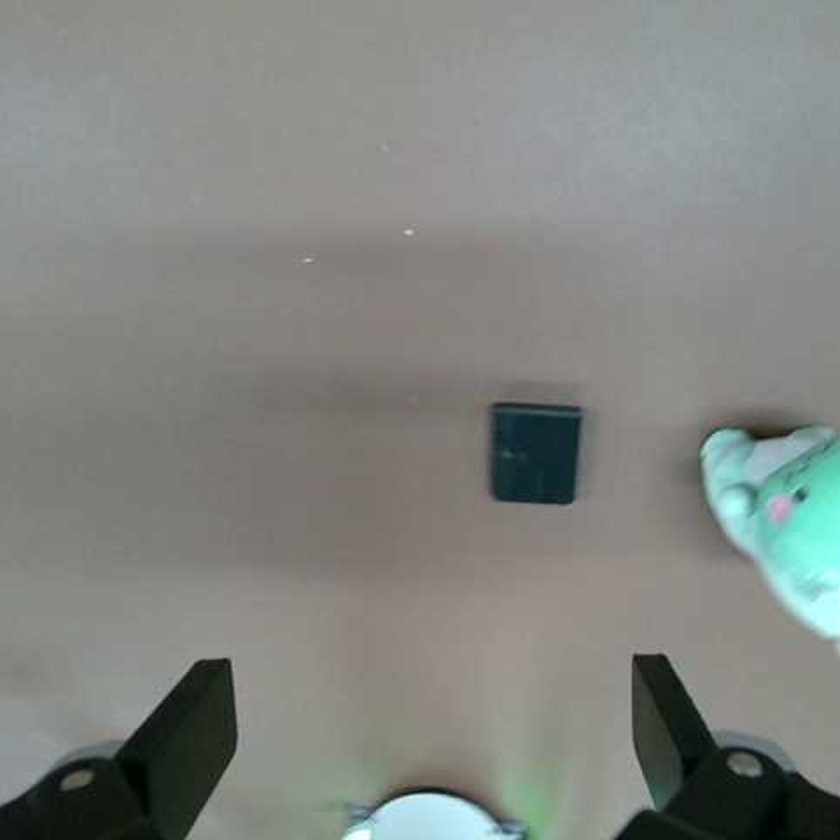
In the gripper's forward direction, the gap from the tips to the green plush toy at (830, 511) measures 22.0 cm.
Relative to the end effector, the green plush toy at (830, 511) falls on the right.
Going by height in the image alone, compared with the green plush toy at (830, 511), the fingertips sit lower.
